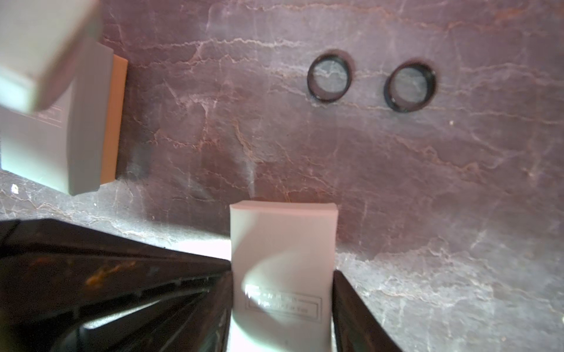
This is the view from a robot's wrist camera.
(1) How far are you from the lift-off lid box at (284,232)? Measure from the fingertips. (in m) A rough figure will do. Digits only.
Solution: 0.03
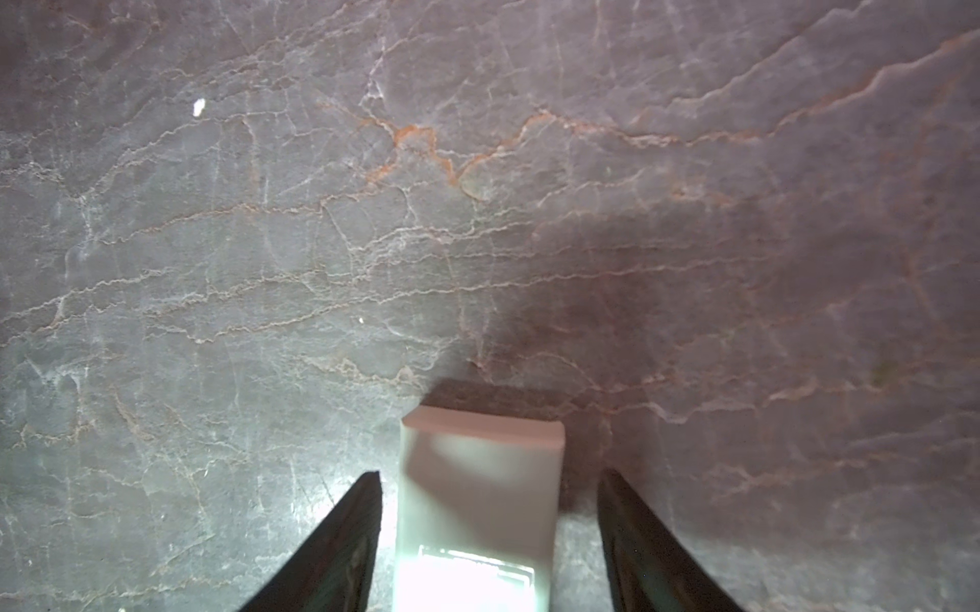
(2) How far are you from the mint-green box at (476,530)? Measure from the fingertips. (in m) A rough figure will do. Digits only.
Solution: 0.02
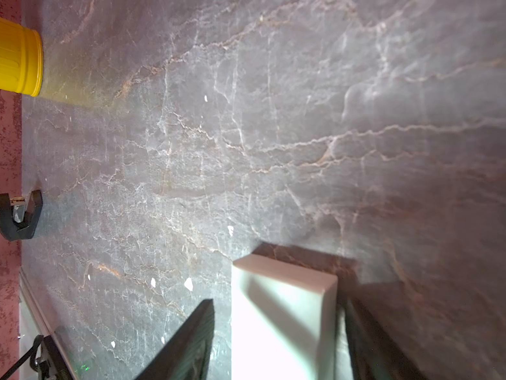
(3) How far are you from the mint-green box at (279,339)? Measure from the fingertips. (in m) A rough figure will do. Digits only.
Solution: 0.01
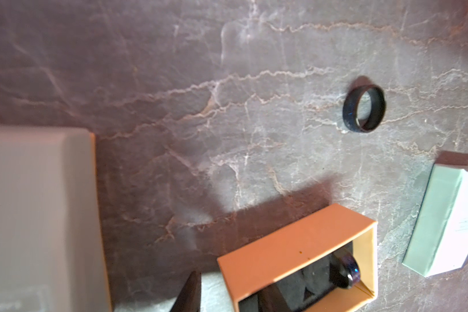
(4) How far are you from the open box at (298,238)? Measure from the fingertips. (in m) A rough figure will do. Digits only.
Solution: 0.04
